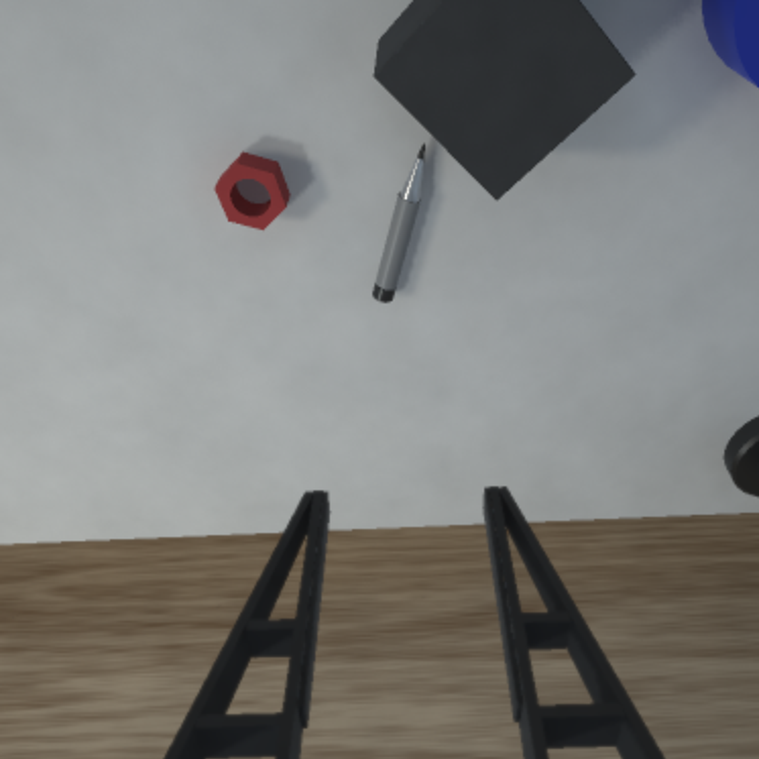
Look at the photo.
| the box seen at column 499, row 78 distance along gripper axis | 26.8 centimetres. |
| fingertip-to-marker distance | 35.0 centimetres. |
| L/R offset from the jaws to the box | Right 4.9 centimetres. |
| forward TCP travel left to the nut | 34.4 centimetres. |
